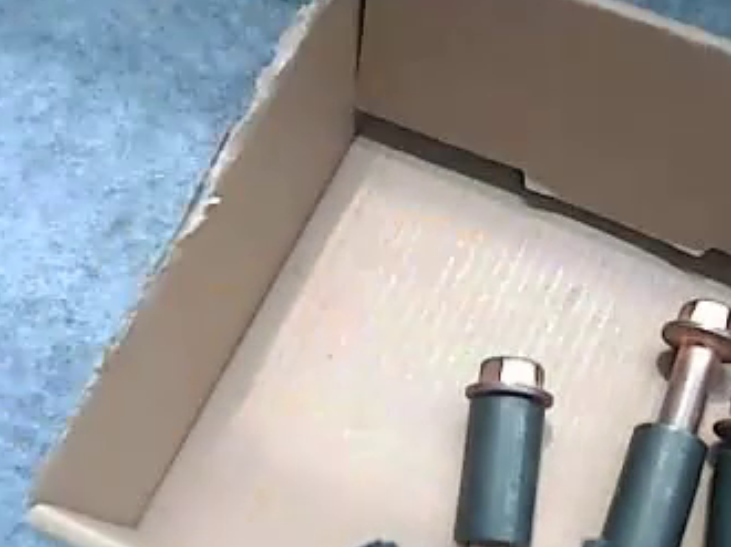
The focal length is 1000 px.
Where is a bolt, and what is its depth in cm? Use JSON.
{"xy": [705, 335], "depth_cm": 23.1}
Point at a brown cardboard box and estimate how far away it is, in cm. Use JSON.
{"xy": [484, 158], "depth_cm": 26.5}
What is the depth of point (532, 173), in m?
0.26
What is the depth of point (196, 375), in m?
0.24
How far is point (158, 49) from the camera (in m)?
0.28
